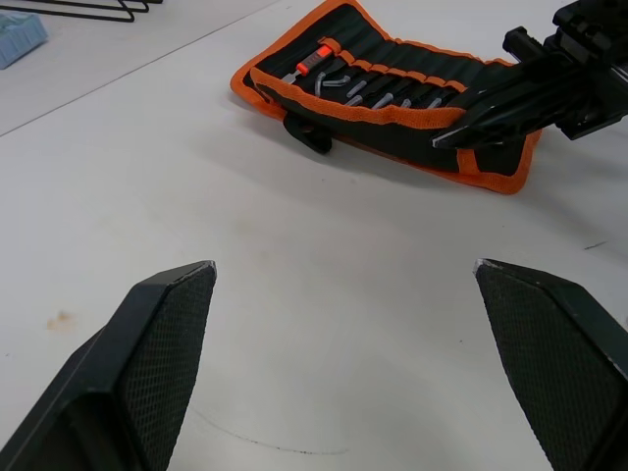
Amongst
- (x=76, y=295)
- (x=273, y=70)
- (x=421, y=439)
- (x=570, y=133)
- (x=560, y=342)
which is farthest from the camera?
(x=273, y=70)

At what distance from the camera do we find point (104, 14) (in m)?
0.39

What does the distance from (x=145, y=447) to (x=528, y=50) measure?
234 mm

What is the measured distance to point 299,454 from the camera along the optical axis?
0.13 m

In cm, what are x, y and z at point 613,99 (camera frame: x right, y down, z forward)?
(14.2, -6.4, 18.0)

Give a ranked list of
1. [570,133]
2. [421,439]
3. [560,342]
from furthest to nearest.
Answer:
[570,133] > [421,439] > [560,342]

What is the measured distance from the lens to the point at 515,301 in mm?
84

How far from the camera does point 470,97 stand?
203 mm

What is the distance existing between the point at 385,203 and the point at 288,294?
0.08 m

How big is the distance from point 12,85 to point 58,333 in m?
0.24

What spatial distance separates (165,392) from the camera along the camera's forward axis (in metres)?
0.07

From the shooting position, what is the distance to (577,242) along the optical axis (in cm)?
19.6

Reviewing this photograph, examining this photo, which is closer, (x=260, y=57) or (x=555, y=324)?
(x=555, y=324)

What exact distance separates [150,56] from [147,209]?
192mm

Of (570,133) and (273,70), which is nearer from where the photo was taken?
(570,133)

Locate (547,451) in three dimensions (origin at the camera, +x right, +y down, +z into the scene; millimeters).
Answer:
(44, 41, 72)

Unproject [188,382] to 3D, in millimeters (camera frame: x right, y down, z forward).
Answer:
(-27, 31, 82)

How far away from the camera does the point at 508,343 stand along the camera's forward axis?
0.09m

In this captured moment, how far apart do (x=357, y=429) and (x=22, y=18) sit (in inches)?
16.01

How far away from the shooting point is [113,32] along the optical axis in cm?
36.2

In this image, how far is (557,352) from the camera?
6.9cm

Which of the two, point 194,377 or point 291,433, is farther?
point 291,433

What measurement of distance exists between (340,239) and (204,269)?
10.8 centimetres
